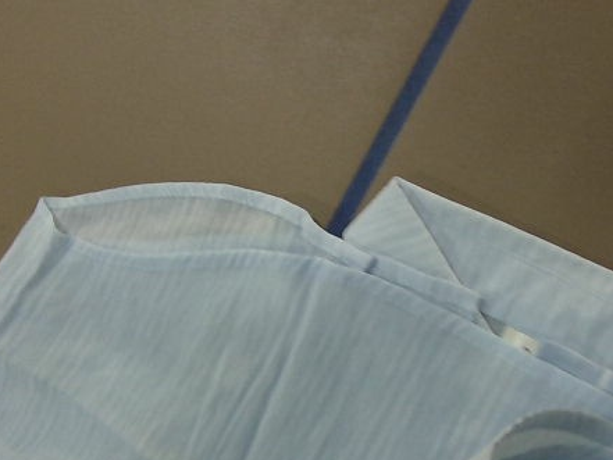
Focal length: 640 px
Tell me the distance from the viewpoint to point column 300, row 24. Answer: Roughly 13.3 inches.
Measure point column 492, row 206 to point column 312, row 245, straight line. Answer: Roughly 3.4 inches.
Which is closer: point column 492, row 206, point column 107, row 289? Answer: Point column 492, row 206.
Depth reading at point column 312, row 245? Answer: Roughly 12.1 inches.
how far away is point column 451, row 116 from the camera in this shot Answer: Roughly 11.9 inches.
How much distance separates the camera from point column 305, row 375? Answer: Roughly 12.2 inches.
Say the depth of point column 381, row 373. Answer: Roughly 11.6 inches.
